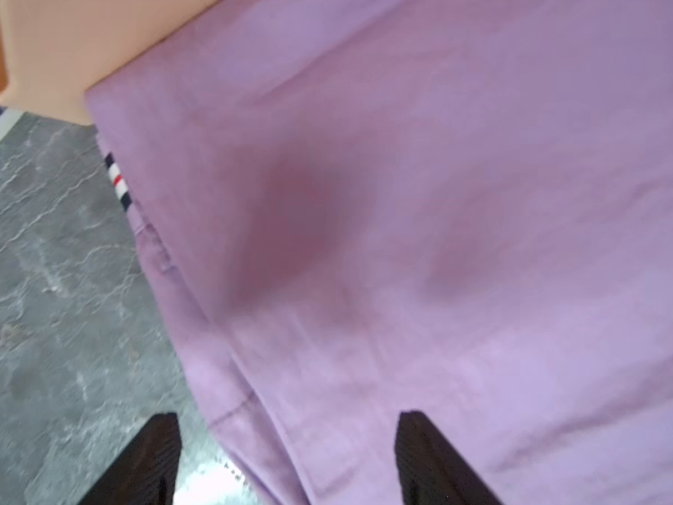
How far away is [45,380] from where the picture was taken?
14.5 centimetres

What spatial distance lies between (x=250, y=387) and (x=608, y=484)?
122mm

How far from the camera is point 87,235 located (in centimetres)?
13.8

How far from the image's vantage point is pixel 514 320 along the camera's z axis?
0.13 meters

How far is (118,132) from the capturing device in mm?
108

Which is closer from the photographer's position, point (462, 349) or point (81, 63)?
point (81, 63)

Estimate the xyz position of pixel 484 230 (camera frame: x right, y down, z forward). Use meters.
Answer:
(0.045, -0.007, 0.125)

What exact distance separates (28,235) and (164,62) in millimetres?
92

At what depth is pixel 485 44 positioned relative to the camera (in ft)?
0.39

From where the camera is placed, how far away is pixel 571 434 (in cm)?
14.0

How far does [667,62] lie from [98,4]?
6.21 inches

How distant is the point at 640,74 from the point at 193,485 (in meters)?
0.21

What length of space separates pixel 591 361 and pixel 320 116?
0.11 metres

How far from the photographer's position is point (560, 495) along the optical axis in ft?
0.47

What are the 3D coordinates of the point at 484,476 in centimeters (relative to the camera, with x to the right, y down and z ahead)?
(4.9, 7.1, 14.2)

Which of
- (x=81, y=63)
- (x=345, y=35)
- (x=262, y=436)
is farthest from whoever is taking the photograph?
(x=262, y=436)

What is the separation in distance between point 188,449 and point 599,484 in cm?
14.8

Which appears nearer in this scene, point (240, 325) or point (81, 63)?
point (81, 63)

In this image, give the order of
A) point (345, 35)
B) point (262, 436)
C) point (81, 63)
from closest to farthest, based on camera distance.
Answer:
point (81, 63), point (345, 35), point (262, 436)

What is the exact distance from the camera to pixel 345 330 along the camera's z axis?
5.03 inches

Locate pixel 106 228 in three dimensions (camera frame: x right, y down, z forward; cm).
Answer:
(-9.3, -0.9, 13.8)

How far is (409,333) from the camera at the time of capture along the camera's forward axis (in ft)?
0.42
